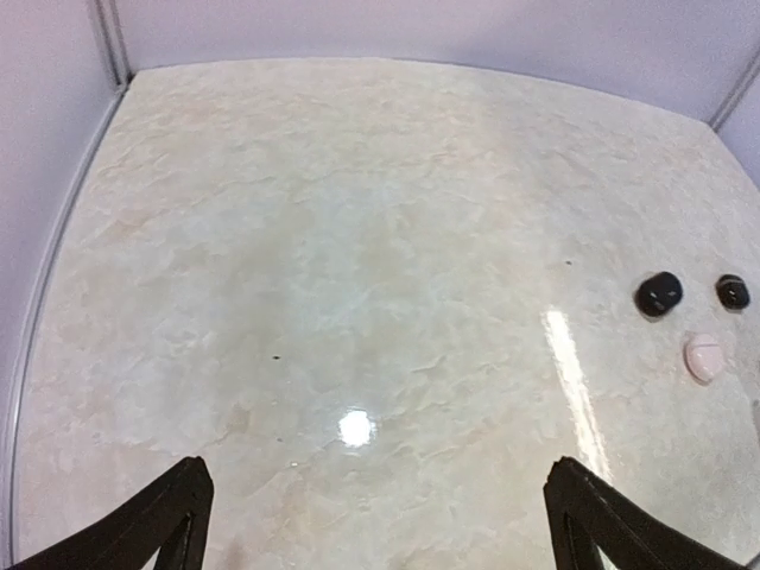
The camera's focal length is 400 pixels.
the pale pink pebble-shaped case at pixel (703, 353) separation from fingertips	38.2cm.
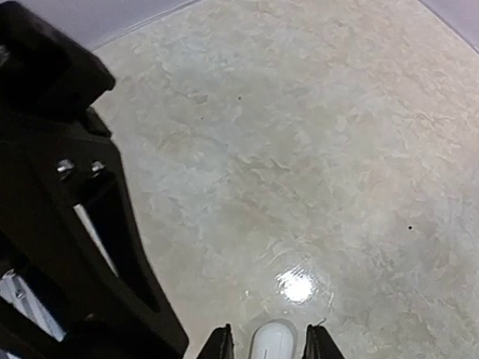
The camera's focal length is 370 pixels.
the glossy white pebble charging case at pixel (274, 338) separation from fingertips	27.0cm.
